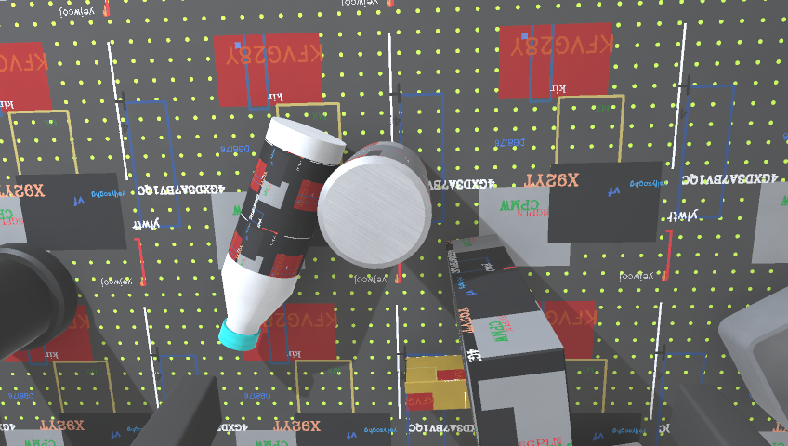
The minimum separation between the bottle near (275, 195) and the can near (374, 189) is 4 millimetres.
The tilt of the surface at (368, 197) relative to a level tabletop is 0 deg.
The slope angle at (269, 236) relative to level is 5 deg.
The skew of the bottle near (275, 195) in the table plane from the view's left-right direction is 69 deg.
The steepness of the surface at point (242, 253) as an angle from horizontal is 27 deg.
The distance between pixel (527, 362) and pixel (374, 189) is 126 millimetres.
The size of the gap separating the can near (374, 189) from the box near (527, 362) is 33 millimetres.
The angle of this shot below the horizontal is 77 deg.
